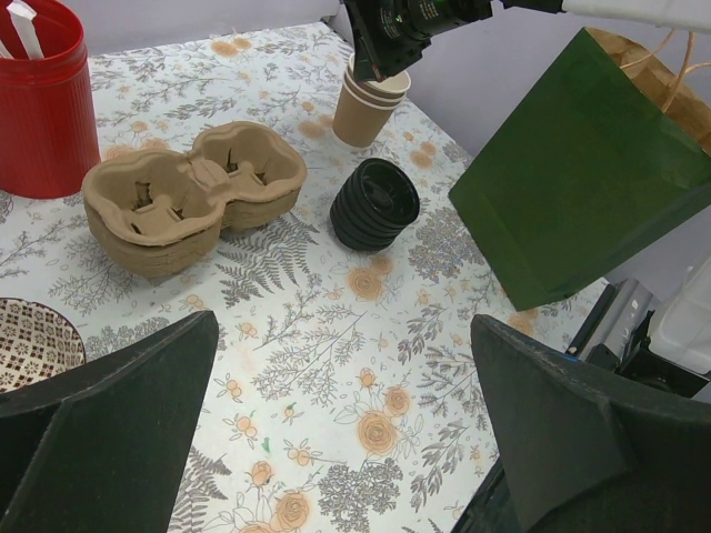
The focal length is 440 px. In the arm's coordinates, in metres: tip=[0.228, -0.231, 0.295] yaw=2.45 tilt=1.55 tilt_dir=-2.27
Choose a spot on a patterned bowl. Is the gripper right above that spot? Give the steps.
Patterned bowl: pixel (40, 344)
Spot straight below the gripper: (225, 488)
Offset right in the image ≈ -0.163 m
Offset up in the image ≈ 0.083 m
Image right, in the arm's axes = (cos(yaw), sin(yaw)) = (cos(2.45), sin(2.45)) = (-0.770, 0.638)
Image up, in the arm's axes = (-sin(yaw), cos(yaw)) = (-0.638, -0.770)
Move = offset right * image right + offset up * image up = -0.163 * (-0.770, 0.638) + 0.083 * (-0.638, -0.770) = (0.073, -0.168) m
New position = tip + move = (0.228, -0.231) + (0.073, -0.168) = (0.301, -0.399) m
Length of the move = sqrt(0.073^2 + (-0.168)^2) = 0.183 m
Lined up (within 0.02 m)? 0.183 >= 0.02, so no
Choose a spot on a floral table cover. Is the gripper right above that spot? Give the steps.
Floral table cover: pixel (344, 422)
Spot straight below the gripper: (225, 488)
Offset right in the image ≈ 0.102 m
Offset up in the image ≈ 0.065 m
Image right, in the arm's axes = (cos(yaw), sin(yaw)) = (cos(2.45), sin(2.45)) = (-0.770, 0.638)
Image up, in the arm's axes = (-sin(yaw), cos(yaw)) = (-0.638, -0.770)
Move = offset right * image right + offset up * image up = 0.102 * (-0.770, 0.638) + 0.065 * (-0.638, -0.770) = (-0.120, 0.015) m
New position = tip + move = (0.228, -0.231) + (-0.120, 0.015) = (0.108, -0.216) m
Length of the move = sqrt((-0.120)^2 + 0.015^2) = 0.121 m
Lined up (within 0.02 m)? 0.121 >= 0.02, so no
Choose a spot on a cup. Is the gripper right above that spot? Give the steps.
Cup: pixel (48, 133)
Spot straight below the gripper: (225, 488)
Offset right in the image ≈ -0.214 m
Offset up in the image ≈ 0.252 m
Image right, in the arm's axes = (cos(yaw), sin(yaw)) = (cos(2.45), sin(2.45)) = (-0.770, 0.638)
Image up, in the arm's axes = (-sin(yaw), cos(yaw)) = (-0.638, -0.770)
Move = offset right * image right + offset up * image up = -0.214 * (-0.770, 0.638) + 0.252 * (-0.638, -0.770) = (0.004, -0.331) m
New position = tip + move = (0.228, -0.231) + (0.004, -0.331) = (0.232, -0.562) m
Length of the move = sqrt(0.004^2 + (-0.331)^2) = 0.331 m
Lined up (within 0.02 m)? 0.331 >= 0.02, so no
